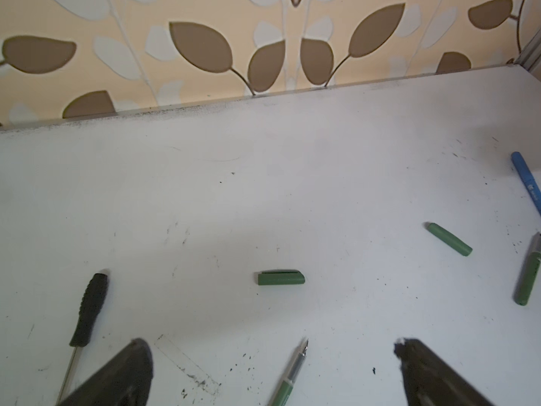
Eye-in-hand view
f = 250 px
Question: What advance is still needed to bring the fingertips level with the black-handled screwdriver at 89,309? Measure in centimeters. Digits only.
Answer: 14.9

Question: Compared with the jaws, is the black-handled screwdriver at 89,309 on the left or the right?
Answer: left

